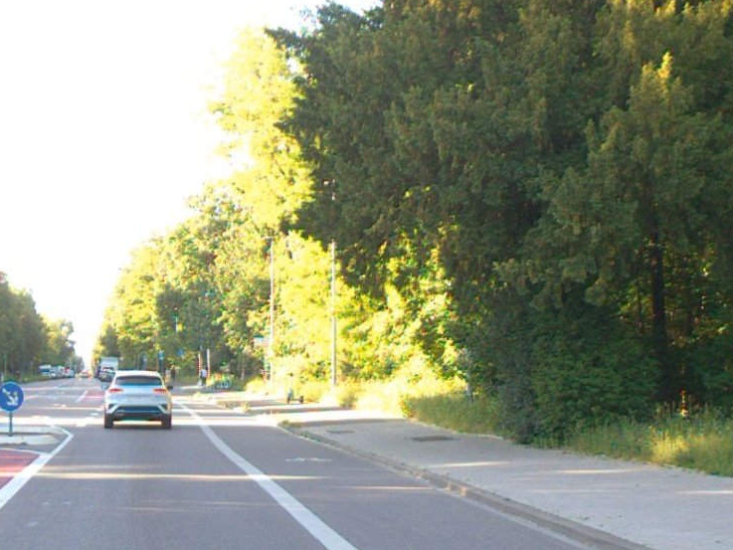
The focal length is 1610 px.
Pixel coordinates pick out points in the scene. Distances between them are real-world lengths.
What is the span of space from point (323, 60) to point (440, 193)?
4461mm

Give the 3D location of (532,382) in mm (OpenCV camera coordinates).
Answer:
(2906, 1810, 28489)

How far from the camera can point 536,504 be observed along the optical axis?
17.1 meters

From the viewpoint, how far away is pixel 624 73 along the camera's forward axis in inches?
988

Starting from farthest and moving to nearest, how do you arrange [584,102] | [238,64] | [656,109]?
[238,64] > [584,102] > [656,109]

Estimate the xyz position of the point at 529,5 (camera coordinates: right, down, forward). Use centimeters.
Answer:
(259, -410, 2625)

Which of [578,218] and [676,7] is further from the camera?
[676,7]

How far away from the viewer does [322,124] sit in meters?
28.4

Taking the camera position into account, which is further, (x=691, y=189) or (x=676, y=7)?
(x=676, y=7)

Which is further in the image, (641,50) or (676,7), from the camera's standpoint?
(676,7)

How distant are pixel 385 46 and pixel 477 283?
19.1 feet

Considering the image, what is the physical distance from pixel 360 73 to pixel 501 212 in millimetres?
4055

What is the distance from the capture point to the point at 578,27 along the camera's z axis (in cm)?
2684

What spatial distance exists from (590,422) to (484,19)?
21.9 ft

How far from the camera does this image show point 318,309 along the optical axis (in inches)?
2919

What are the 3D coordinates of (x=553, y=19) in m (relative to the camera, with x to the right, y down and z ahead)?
(2.83, -3.70, 25.01)

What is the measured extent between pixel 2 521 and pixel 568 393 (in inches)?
542

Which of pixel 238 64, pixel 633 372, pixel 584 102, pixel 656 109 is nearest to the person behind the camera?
pixel 656 109

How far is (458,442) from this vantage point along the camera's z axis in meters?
29.4

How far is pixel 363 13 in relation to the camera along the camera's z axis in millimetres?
30545

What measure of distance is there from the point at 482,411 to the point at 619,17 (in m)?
11.9

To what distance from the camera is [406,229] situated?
30110mm

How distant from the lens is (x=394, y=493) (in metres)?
19.5
